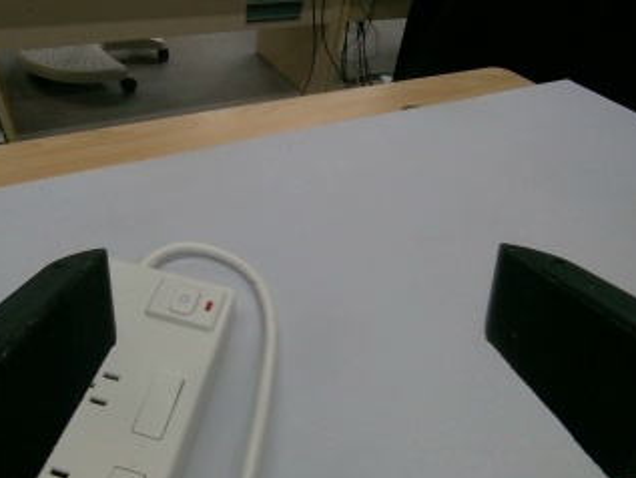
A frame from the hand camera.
Suppose the white power strip gets nudged to the left in the picture; would it end up more centred? Answer: no
Scanning the photo bottom row first and moving up, which gets encountered later, the square power button located at (187, 302) or the white power strip? Answer: the square power button
